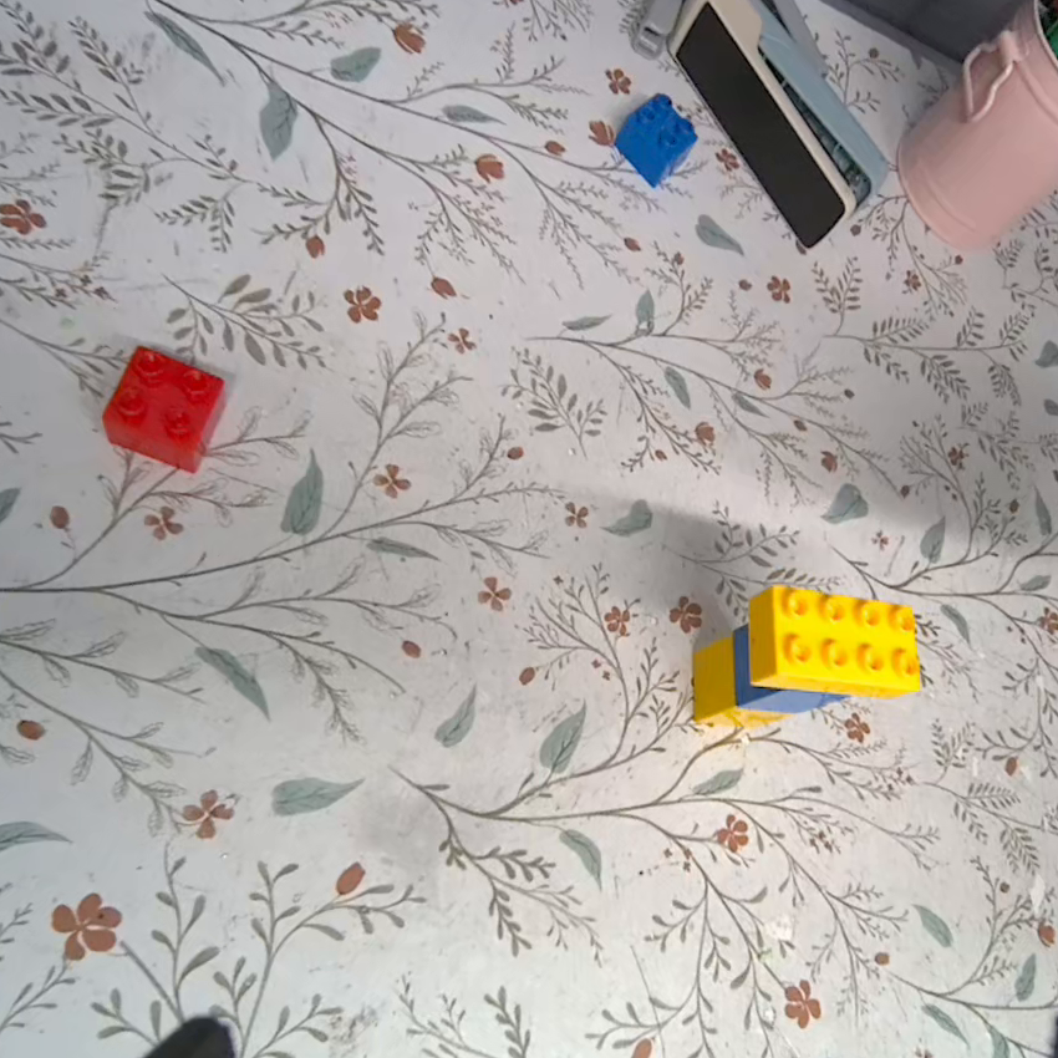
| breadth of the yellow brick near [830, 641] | 1.3 inches |
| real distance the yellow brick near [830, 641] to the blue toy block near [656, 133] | 11.5 inches |
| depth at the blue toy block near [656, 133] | 17.7 inches |
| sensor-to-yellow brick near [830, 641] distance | 12.0 inches |
